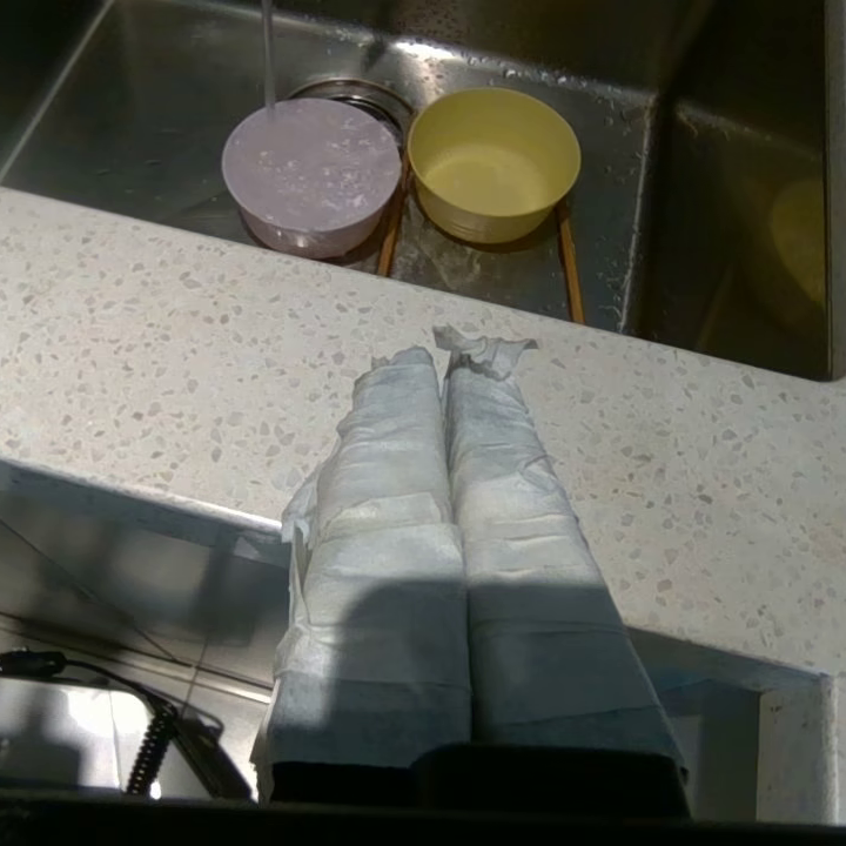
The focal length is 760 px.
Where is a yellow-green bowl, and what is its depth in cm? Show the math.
Pixel: (492, 145)
Edge pixels: (417, 183), (578, 143)
Size in the image = √((578 - 417)² + (183 - 143)²) = 166 px
Real size ≈ 11.5 cm
Depth = focal length × real size / size in the image = 760 × 11.5 / 166 = 52.7 cm
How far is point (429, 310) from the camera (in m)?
0.260
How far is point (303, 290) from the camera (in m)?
0.263
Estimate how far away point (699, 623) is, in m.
0.210
